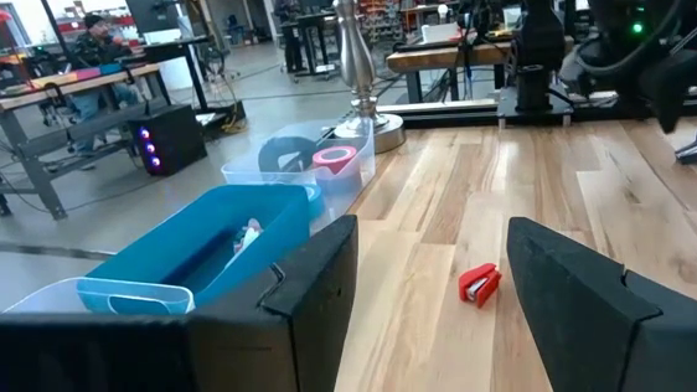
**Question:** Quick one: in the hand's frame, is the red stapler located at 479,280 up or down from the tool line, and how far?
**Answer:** down: 0.153 meters

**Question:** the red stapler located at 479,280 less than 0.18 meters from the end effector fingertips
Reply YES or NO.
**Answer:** NO

